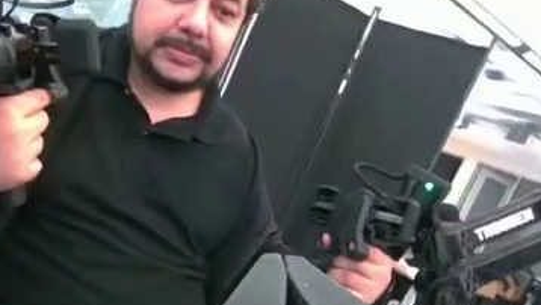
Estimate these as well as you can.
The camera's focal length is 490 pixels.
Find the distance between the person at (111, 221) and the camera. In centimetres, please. 66.7 centimetres
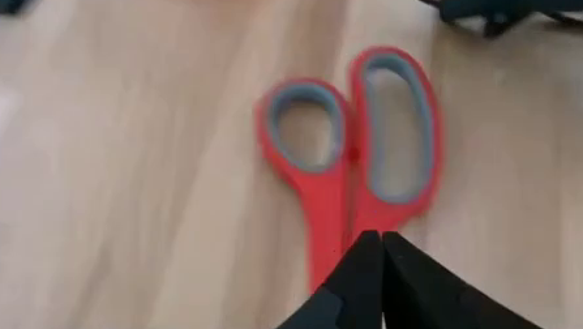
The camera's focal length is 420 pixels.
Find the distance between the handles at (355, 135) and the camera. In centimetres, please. 17.5 centimetres
